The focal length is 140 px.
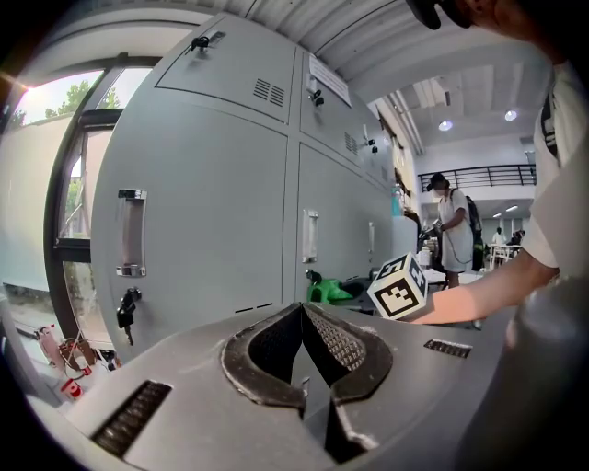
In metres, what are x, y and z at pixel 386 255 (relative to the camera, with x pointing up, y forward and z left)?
(-0.100, 0.588, -0.424)

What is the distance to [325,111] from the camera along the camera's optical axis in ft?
1.068

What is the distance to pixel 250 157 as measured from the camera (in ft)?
0.682

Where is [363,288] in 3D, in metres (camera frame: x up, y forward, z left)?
(-0.113, 0.262, -0.138)

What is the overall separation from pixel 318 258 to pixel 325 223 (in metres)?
0.084

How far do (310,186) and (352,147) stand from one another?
27.1 cm

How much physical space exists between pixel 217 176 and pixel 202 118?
0.344 ft

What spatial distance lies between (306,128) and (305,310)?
1.175ft

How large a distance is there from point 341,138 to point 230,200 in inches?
15.00

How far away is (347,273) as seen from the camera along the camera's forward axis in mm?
378

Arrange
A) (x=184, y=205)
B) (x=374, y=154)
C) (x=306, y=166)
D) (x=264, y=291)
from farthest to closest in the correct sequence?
1. (x=374, y=154)
2. (x=306, y=166)
3. (x=264, y=291)
4. (x=184, y=205)

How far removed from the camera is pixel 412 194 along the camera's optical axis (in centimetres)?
403.2

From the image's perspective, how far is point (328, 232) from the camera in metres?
0.322

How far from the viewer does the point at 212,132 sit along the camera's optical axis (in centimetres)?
16.7

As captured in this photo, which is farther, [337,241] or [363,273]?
[363,273]

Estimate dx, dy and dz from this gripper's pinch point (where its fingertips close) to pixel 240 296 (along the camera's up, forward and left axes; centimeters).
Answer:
(-4.6, 9.2, 9.8)

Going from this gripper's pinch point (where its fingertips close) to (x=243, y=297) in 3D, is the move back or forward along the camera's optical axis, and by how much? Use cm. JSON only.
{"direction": "forward", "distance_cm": 9.4}

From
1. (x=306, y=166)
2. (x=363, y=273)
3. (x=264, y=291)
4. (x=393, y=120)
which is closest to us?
(x=264, y=291)

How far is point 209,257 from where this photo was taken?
0.175m

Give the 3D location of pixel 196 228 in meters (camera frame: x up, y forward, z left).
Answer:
(0.008, 0.165, 0.136)

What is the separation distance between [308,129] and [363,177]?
0.255 metres

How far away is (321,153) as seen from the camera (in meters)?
0.311

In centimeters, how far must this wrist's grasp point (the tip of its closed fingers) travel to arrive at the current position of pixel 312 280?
18.8

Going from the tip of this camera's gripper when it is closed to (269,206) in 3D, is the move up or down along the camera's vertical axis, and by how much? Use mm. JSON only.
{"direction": "up", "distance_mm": 101}

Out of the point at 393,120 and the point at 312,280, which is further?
the point at 393,120

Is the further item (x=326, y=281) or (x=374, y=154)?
(x=374, y=154)

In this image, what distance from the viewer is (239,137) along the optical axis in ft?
0.637
